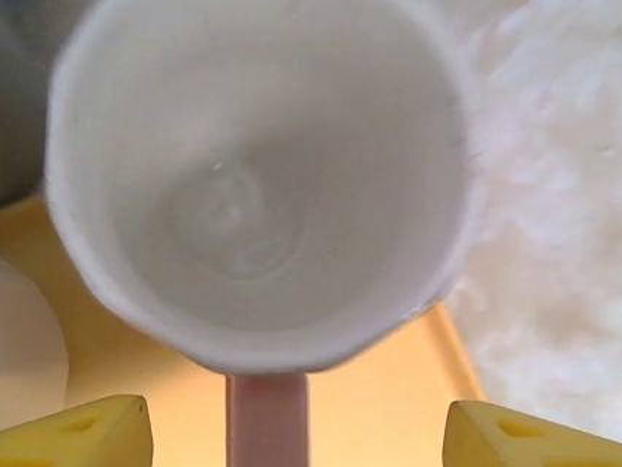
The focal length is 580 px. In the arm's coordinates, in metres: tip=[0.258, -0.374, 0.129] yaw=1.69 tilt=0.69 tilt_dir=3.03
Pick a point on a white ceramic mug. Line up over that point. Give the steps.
White ceramic mug: pixel (269, 65)
Going straight down, the gripper lands at: (282, 413)
Offset right in the picture: about -0.001 m
Offset up in the picture: about 0.081 m
Picture right, in the arm's axes = (cos(yaw), sin(yaw)) = (cos(1.69), sin(1.69)) = (-0.119, 0.993)
Picture up, in the arm's axes = (-sin(yaw), cos(yaw)) = (-0.993, -0.119)
Move = offset right * picture right + offset up * picture up = -0.001 * (-0.119, 0.993) + 0.081 * (-0.993, -0.119) = (-0.080, -0.011) m
New position = tip + move = (0.258, -0.374) + (-0.080, -0.011) = (0.178, -0.385) m
Distance to move = sqrt((-0.080)^2 + (-0.011)^2) = 0.081 m
Lined up before the move (within 0.02 m)? 0.081 >= 0.02, so no
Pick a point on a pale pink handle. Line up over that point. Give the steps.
Pale pink handle: pixel (266, 406)
Going straight down, the gripper lands at: (282, 413)
Offset right in the picture: about -0.003 m
Offset up in the picture: about 0.002 m
Picture right, in the arm's axes = (cos(yaw), sin(yaw)) = (cos(1.69), sin(1.69)) = (-0.119, 0.993)
Picture up, in the arm's axes = (-sin(yaw), cos(yaw)) = (-0.993, -0.119)
Move = offset right * picture right + offset up * picture up = -0.003 * (-0.119, 0.993) + 0.002 * (-0.993, -0.119) = (-0.002, -0.003) m
New position = tip + move = (0.258, -0.374) + (-0.002, -0.003) = (0.256, -0.377) m
Distance to move = sqrt((-0.002)^2 + (-0.003)^2) = 0.004 m
Lined up before the move (within 0.02 m)? 0.004 < 0.02, so yes
